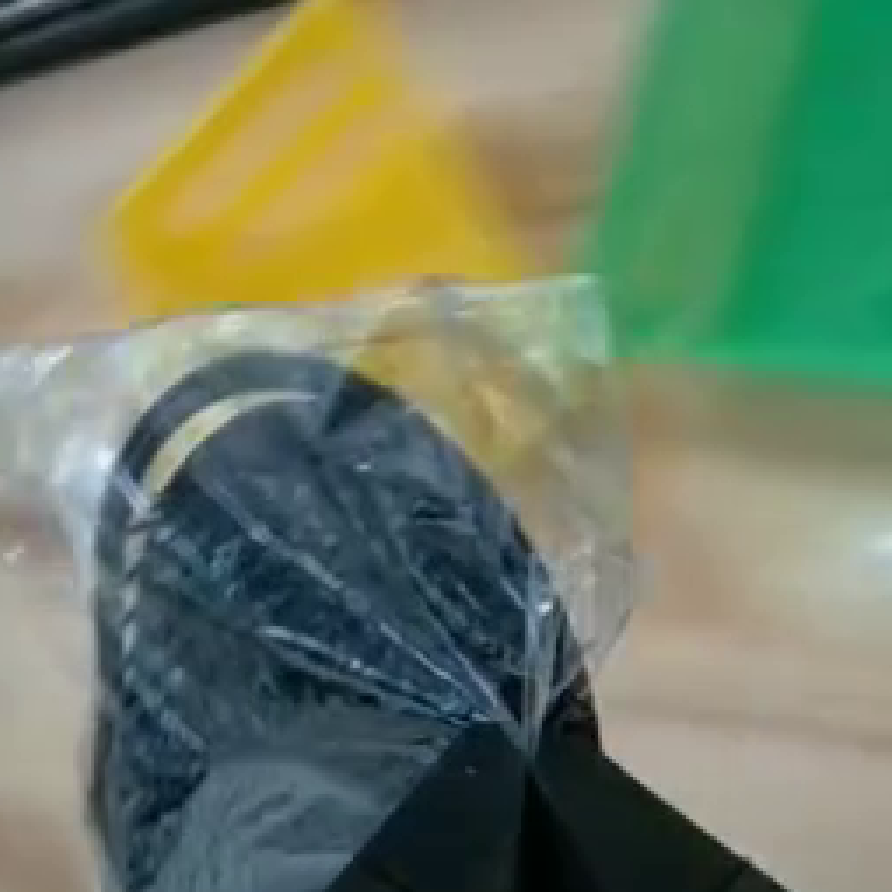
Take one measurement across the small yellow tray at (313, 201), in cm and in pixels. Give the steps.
Physical size: about 11.4 cm
Opposite edges: (126, 293), (443, 121)
Apparent size = sqrt((443 - 126)^2 + (293 - 121)^2) = 361 px
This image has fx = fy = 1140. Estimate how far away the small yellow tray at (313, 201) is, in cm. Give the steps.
Distance from the camera = focal length * physical size / apparent size = 1140 * 11.4 / 361 = 36.0 cm
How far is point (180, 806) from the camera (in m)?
0.128
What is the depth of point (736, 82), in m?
0.293
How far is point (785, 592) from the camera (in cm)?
28.2
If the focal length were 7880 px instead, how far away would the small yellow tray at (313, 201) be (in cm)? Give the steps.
Distance from the camera = focal length * physical size / apparent size = 7880 * 11.4 / 361 = 248.8 cm
